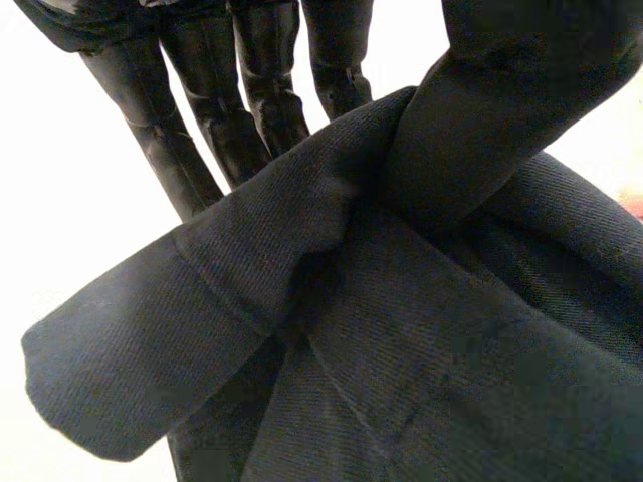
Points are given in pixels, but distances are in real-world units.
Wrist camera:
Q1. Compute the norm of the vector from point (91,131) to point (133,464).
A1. Straight line: 51.8 centimetres.

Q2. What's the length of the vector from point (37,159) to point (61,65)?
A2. ~15.7 centimetres

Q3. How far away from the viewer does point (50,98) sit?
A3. 60.5 centimetres or so.

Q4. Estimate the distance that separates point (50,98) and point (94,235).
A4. Somewhere around 22.3 centimetres.

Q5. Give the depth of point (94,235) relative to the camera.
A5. I'd estimate 60.5 centimetres.

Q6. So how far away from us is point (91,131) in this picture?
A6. 62.1 centimetres or so.

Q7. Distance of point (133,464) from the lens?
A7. That's 58.5 centimetres.

